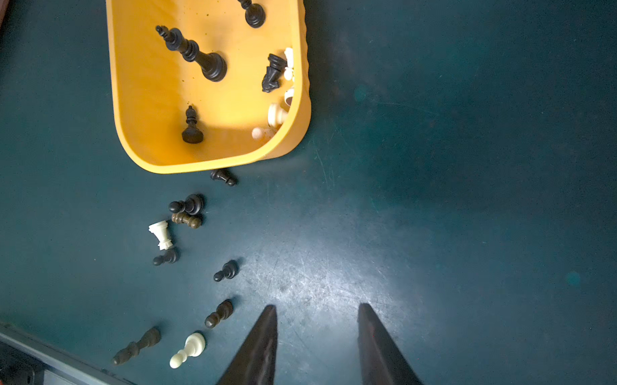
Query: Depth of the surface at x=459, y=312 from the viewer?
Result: About 0.189 m
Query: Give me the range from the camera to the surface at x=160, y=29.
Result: About 0.176 m
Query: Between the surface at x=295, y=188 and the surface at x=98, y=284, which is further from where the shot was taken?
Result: The surface at x=98, y=284
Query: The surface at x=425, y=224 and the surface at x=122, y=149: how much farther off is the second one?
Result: About 0.086 m
